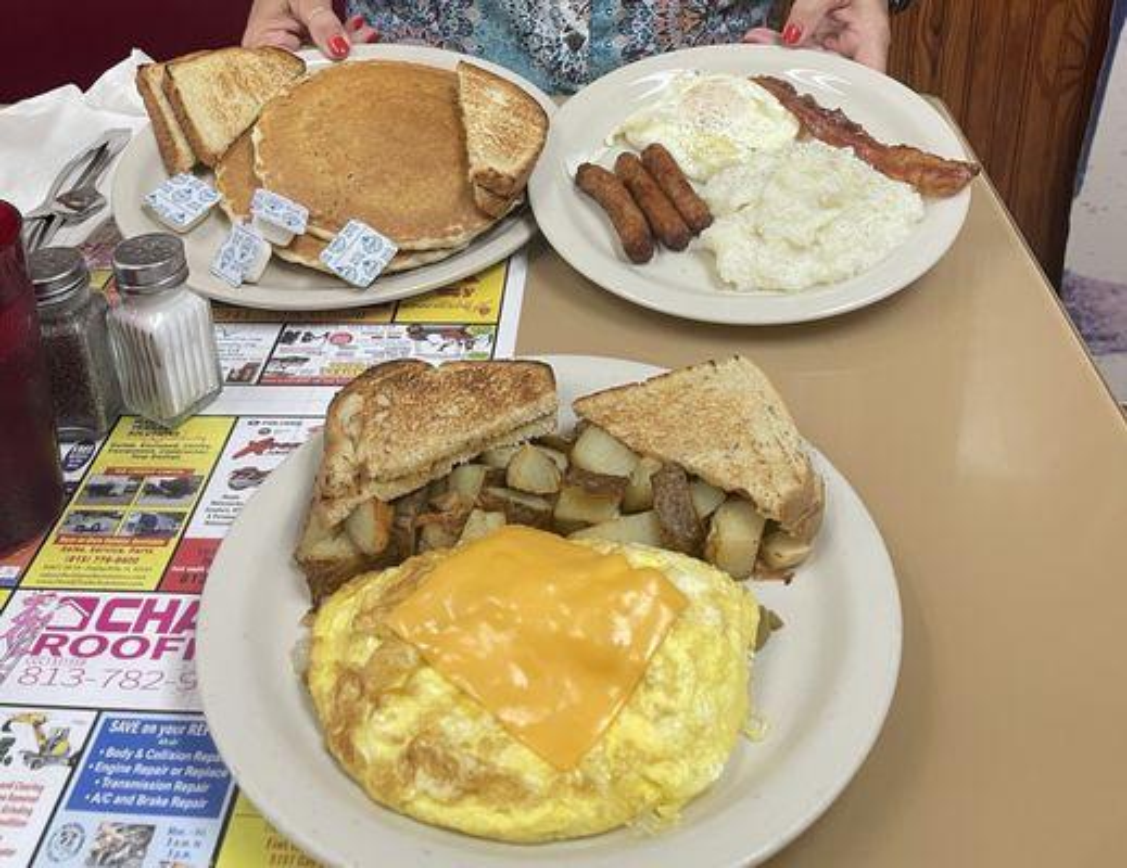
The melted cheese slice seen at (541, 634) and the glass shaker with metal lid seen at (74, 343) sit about 30 cm from each other.
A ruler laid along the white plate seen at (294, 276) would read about 22 cm.
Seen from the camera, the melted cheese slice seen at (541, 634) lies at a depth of 75 cm.
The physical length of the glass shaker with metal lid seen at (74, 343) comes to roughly 9 cm.
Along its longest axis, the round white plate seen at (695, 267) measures 24 cm.
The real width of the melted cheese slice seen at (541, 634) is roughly 10 cm.
